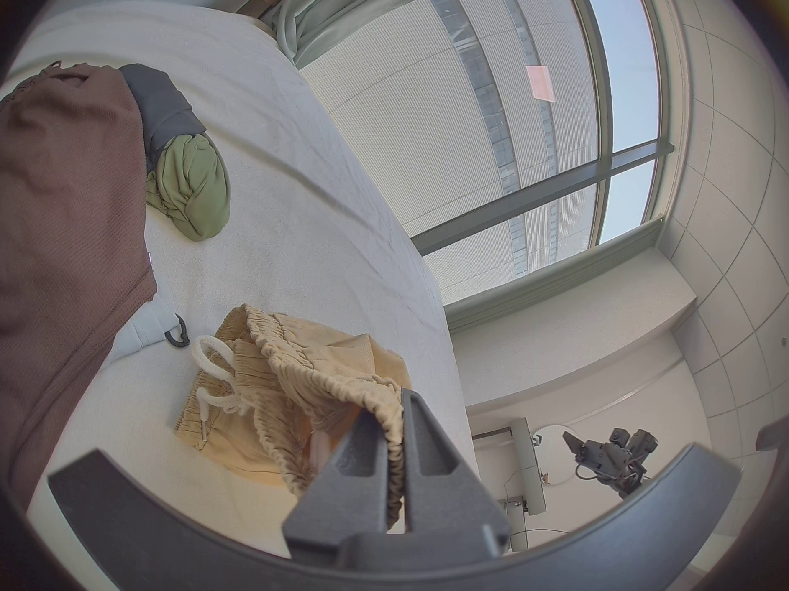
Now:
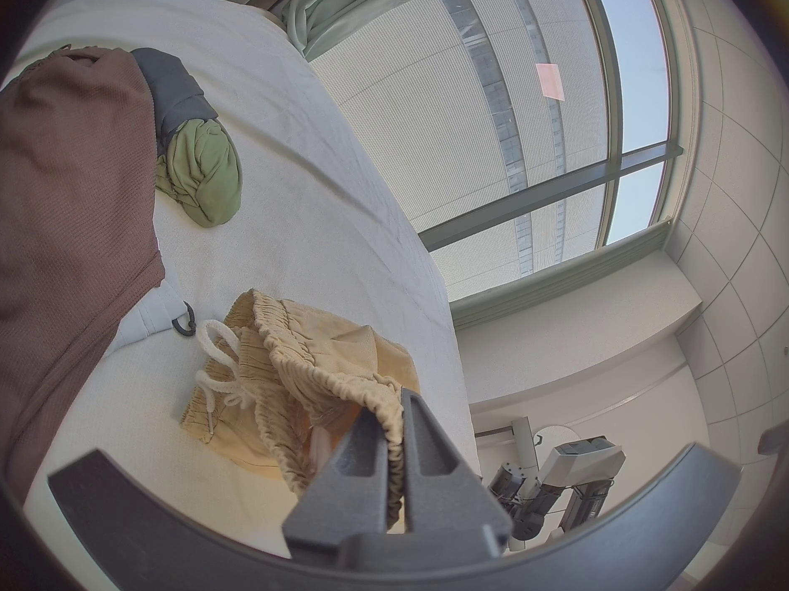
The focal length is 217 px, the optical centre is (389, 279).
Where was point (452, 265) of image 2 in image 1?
[447, 268]
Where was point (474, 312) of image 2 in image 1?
[470, 314]
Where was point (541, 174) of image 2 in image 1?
[534, 175]
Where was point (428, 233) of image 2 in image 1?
[422, 236]
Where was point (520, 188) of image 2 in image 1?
[513, 189]
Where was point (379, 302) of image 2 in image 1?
[371, 308]
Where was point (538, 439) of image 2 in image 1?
[537, 438]
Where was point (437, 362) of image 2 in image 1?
[431, 365]
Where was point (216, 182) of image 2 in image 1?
[205, 196]
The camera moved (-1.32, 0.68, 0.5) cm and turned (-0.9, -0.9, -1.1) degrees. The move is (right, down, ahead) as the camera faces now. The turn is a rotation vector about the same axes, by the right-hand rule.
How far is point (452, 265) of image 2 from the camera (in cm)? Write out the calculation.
Same point in image 1: (447, 268)
Lens distortion: small
With the camera's turn undone = (447, 268) rotated by (0.9, 0.9, 1.1) degrees = (451, 266)
Disparity in x = 451 - 452 = -1 px, too small to triangulate
Depth by eye ≈ 169.7 cm
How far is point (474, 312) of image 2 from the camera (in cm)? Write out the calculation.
Same point in image 1: (470, 314)
Lens distortion: small
With the camera's turn undone = (470, 314) rotated by (0.9, 0.9, 1.1) degrees = (473, 312)
Disparity in x = 473 - 474 = -1 px, too small to triangulate
Depth by eye ≈ 193.3 cm
